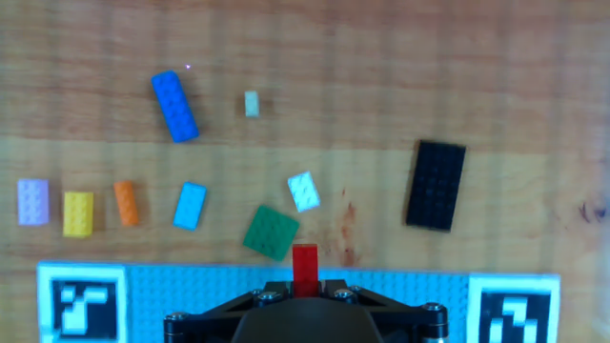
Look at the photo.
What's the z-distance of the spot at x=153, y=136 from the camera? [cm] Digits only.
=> 31.7
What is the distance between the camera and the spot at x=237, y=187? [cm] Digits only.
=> 31.7
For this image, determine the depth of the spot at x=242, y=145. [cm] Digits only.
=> 31.5
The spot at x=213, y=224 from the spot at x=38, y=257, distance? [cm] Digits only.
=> 13.5
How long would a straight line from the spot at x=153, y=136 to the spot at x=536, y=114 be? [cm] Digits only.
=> 27.6
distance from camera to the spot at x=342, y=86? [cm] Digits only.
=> 31.1
